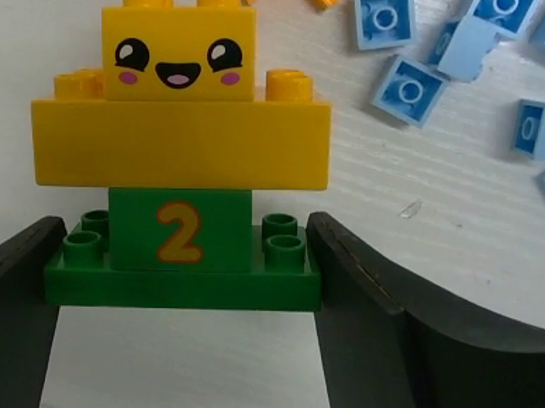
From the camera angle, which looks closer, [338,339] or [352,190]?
[338,339]

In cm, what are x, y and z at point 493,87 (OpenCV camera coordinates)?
(6.5, -3.5, 17.0)

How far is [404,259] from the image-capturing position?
0.184 metres

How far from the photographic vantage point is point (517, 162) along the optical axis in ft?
0.577

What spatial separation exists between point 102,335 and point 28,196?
55 mm

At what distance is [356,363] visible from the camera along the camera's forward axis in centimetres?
10.4

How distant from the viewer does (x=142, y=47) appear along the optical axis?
0.357 feet

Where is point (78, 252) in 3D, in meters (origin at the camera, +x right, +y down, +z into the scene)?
(-0.044, 0.011, 0.123)

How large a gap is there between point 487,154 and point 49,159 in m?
0.128

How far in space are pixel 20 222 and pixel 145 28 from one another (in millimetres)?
105

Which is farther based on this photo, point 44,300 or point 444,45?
point 444,45

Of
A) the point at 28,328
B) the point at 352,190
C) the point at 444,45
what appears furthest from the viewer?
the point at 352,190

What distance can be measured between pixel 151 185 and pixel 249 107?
26mm

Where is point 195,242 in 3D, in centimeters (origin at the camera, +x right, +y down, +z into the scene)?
(-1.7, 0.8, 12.1)

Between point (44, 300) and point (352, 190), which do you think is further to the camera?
point (352, 190)

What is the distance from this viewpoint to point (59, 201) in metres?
0.181

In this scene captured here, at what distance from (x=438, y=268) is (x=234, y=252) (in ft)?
0.288

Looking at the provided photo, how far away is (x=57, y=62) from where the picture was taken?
169 mm

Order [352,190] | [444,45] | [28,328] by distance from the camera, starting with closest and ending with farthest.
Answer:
[28,328] → [444,45] → [352,190]

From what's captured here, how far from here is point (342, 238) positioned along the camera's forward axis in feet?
0.408

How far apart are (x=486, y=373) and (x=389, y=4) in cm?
12.6

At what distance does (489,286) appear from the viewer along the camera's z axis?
7.34 inches

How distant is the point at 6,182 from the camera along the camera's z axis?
17.9 centimetres
